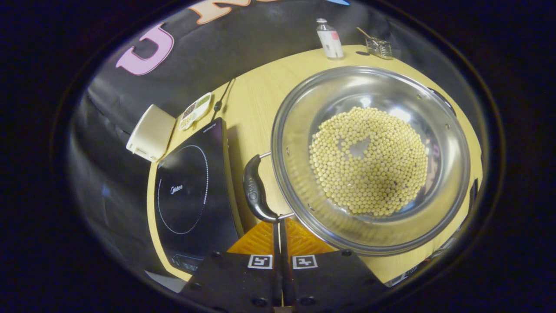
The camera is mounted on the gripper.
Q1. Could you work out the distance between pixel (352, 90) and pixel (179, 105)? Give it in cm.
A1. 66.0

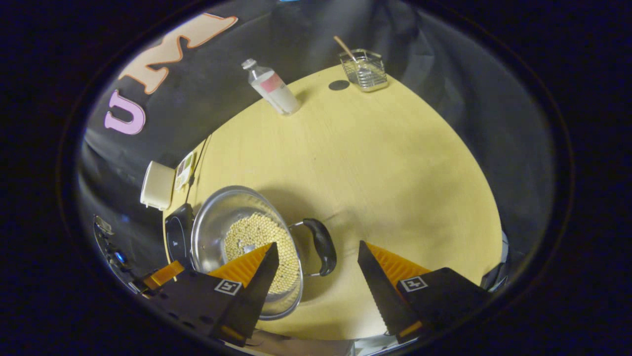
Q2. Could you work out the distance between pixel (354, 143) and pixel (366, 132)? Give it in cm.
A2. 3.2

